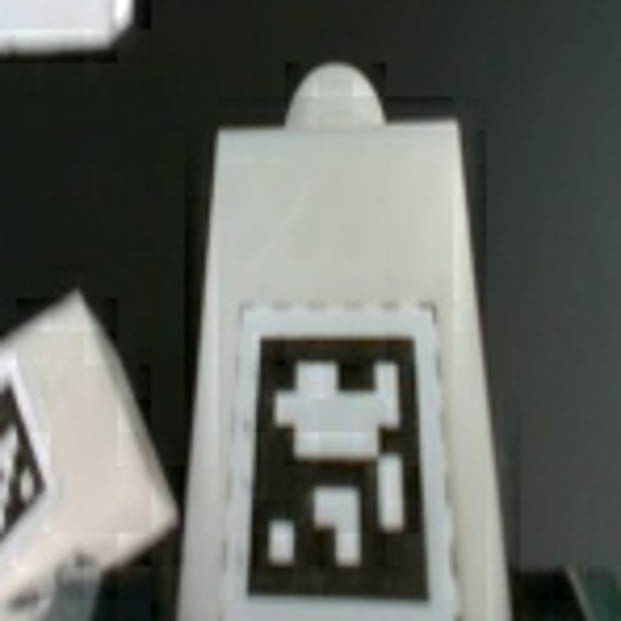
Q1. camera to the spot at x=174, y=253 distance pls
In m, please.
A1. 0.204 m, roughly.

Q2. Work out how far the spot at x=69, y=505 is from the camera's viewpoint. In m, please.
A2. 0.157 m or so.

Q3. Estimate the camera's range to the spot at x=90, y=514. In m, please.
A3. Depth: 0.157 m.

Q4. how far away is the spot at x=115, y=283 from the spot at x=90, y=514
In m, please.
A4. Approximately 0.057 m.

Q5. the depth at the spot at x=115, y=283, in m?
A5. I'd say 0.203 m.

Q6. How far into the scene is the spot at x=48, y=425, counting from the camera, in m?
A6. Its depth is about 0.160 m.

Q7. If I'm looking through this camera, how far away is the spot at x=593, y=446, in m?
A7. Around 0.196 m.

